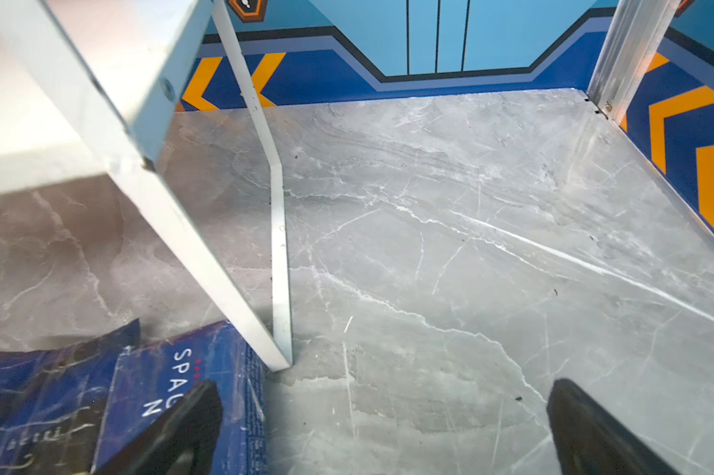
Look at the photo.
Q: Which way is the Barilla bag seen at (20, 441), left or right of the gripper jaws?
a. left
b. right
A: a. left
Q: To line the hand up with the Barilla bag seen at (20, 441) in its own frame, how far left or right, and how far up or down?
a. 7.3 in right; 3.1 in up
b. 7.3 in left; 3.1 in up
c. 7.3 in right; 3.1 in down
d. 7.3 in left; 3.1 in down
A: d. 7.3 in left; 3.1 in down
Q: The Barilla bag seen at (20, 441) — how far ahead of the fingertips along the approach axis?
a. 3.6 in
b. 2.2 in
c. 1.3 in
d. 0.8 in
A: c. 1.3 in
